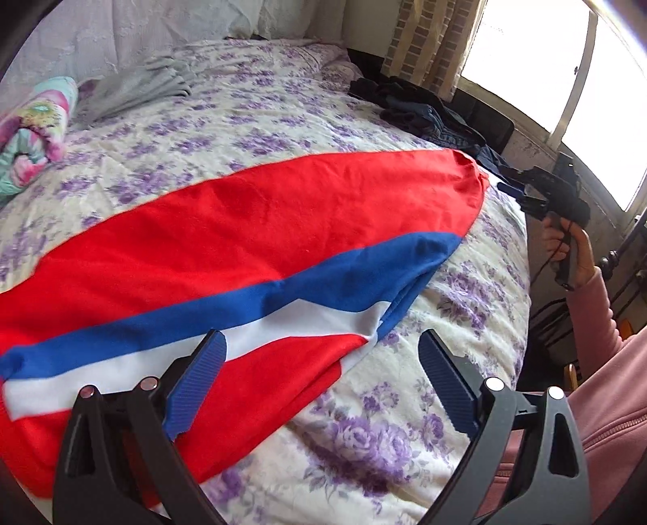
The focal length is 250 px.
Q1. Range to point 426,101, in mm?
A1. Roughly 425 mm.

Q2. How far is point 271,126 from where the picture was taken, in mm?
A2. Somewhere near 320 mm.

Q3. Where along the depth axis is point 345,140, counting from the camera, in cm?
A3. Roughly 33.7 cm.

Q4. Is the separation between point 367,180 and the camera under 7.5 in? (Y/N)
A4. N

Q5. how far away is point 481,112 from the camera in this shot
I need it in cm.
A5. Depth: 68.5 cm.

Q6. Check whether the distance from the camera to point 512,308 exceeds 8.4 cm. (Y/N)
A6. Y

